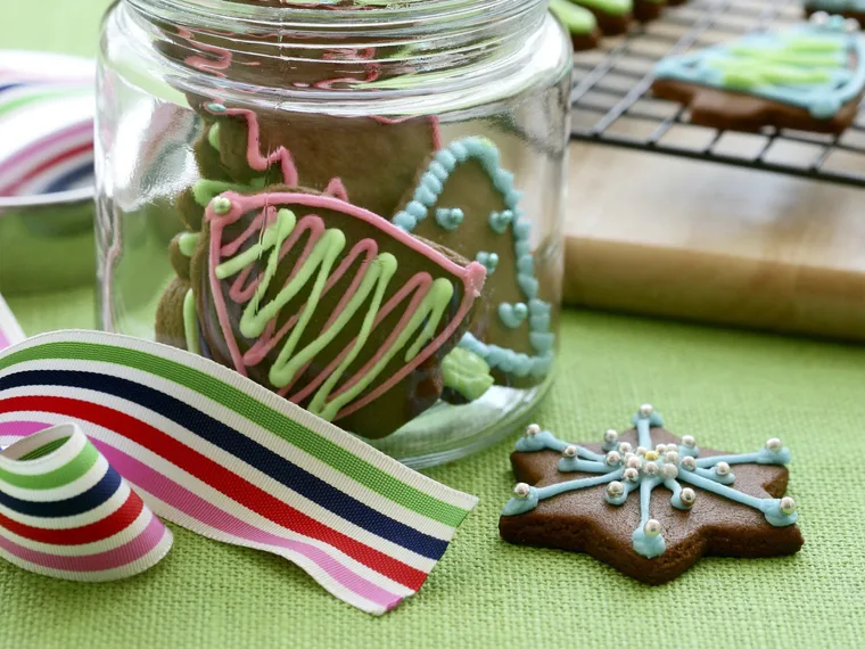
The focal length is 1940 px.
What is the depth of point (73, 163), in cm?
56.3
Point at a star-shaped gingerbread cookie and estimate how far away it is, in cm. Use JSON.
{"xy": [649, 514], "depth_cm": 43.2}
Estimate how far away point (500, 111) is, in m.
0.459
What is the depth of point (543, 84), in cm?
47.1
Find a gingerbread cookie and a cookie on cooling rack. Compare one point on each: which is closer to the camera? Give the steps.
Gingerbread cookie: pixel (321, 305), depth ~ 44.1 cm
Cookie on cooling rack: pixel (773, 79), depth ~ 58.1 cm
Comparison: 44.1 < 58.1
Answer: gingerbread cookie
